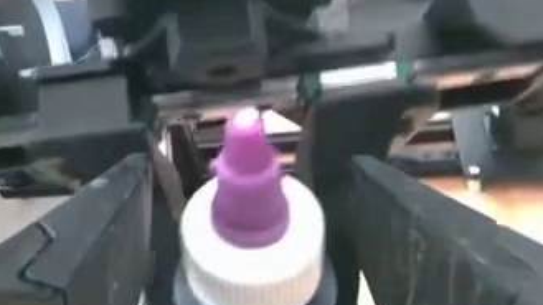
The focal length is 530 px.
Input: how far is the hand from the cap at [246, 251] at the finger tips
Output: About 16 millimeters from the cap at [246, 251].
